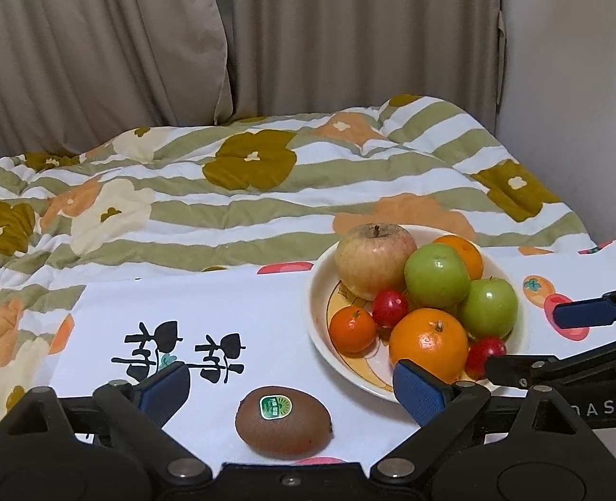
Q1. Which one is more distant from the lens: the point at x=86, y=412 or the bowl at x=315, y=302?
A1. The bowl at x=315, y=302

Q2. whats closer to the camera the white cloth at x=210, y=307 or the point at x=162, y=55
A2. The white cloth at x=210, y=307

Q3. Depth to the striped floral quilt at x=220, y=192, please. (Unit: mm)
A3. 853 millimetres

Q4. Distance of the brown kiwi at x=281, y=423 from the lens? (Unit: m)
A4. 0.206 metres

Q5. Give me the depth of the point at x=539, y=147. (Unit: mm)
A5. 1018 millimetres

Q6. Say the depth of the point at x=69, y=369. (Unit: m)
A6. 0.277 metres

